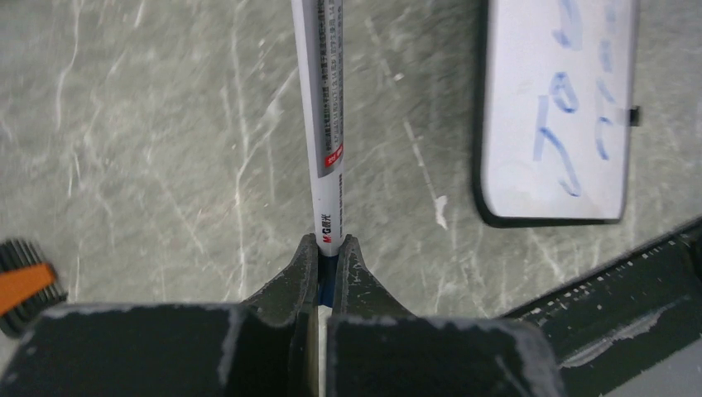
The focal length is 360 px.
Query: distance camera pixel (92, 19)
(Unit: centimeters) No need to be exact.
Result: 29 cm
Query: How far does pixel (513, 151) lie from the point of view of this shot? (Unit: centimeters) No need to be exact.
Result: 17 cm
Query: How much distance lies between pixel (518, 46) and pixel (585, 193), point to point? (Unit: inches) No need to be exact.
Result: 6 in
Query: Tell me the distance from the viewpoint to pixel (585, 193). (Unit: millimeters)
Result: 261 mm
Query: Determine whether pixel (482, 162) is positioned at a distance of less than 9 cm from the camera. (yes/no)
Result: no
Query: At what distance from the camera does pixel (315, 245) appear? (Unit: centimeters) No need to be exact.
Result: 12 cm
